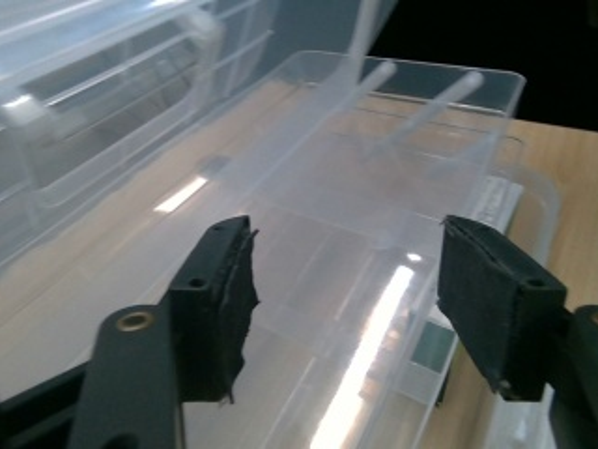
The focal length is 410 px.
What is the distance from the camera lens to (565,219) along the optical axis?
383mm

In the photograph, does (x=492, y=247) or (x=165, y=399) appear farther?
(x=492, y=247)

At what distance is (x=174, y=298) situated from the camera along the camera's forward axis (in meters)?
0.068

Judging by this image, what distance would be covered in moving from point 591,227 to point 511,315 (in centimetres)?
37.6

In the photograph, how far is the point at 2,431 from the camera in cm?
5.5

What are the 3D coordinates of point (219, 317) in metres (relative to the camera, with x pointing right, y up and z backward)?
(-0.013, -0.016, -0.069)

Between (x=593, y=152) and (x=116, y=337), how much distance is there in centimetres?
54.2

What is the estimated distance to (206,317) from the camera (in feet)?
0.222

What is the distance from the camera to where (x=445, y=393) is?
28.0 cm

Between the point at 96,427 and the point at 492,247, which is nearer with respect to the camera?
the point at 96,427

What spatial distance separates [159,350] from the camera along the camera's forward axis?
0.058 m

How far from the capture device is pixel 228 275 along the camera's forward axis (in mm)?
76

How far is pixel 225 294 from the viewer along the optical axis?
0.072 m

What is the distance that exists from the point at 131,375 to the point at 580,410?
72mm

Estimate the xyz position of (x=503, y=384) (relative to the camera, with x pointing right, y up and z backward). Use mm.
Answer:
(40, -31, -79)

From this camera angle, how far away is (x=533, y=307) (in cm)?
7.3

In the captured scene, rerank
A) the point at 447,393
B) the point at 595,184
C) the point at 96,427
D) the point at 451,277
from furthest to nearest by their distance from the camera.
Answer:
the point at 595,184 → the point at 447,393 → the point at 451,277 → the point at 96,427

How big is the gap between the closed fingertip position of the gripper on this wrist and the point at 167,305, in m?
0.056

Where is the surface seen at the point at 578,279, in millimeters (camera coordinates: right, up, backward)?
(234, -46, -334)

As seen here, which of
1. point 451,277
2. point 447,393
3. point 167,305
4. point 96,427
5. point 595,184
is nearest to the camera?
point 96,427

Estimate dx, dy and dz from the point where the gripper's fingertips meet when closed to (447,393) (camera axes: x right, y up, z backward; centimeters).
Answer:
(9.2, -11.1, -16.7)

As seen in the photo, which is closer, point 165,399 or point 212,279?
point 165,399

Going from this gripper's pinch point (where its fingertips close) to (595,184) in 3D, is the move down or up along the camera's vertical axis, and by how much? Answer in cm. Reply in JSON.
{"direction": "up", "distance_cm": 4.9}

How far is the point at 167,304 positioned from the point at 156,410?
0.074ft

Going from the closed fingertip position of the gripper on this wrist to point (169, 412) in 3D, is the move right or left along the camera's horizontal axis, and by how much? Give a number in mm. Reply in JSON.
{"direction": "left", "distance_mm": 27}
